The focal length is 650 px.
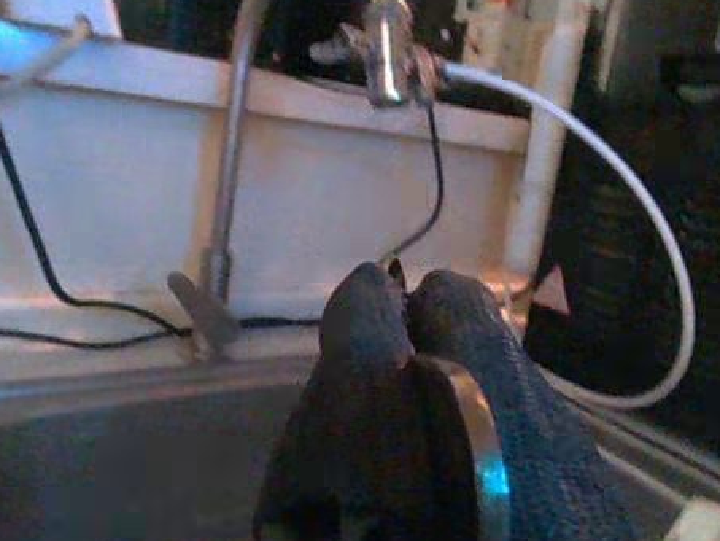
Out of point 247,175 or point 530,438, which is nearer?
point 530,438

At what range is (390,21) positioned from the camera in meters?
0.32

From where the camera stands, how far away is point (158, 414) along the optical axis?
46.2 cm

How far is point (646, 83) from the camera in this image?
53.8 centimetres

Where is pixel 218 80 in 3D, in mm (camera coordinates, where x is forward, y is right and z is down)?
(494, -110, -147)

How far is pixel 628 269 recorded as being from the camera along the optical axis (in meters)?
0.54

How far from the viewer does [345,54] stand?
0.34 meters

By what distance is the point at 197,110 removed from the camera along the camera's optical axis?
1.686ft

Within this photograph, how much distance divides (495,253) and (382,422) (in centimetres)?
72.0

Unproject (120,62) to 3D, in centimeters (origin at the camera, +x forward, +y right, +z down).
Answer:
(45.1, -17.1, -14.8)

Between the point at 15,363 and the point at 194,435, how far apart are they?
0.14 m

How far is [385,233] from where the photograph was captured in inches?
26.24

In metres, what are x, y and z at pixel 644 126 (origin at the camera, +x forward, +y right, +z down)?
(0.538, 0.240, -0.121)

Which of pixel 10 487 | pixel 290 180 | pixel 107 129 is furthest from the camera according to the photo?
pixel 290 180

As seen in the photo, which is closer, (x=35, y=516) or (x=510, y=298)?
(x=35, y=516)

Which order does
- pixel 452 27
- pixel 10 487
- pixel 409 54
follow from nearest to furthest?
pixel 409 54 → pixel 10 487 → pixel 452 27

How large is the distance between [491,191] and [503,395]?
0.69 meters

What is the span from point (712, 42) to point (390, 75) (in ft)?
1.04

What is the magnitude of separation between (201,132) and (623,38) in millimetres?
372

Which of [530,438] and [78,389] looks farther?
[78,389]

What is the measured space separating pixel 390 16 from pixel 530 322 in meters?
0.38

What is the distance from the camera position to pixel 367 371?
0.07 meters

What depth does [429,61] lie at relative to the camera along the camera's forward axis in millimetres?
340
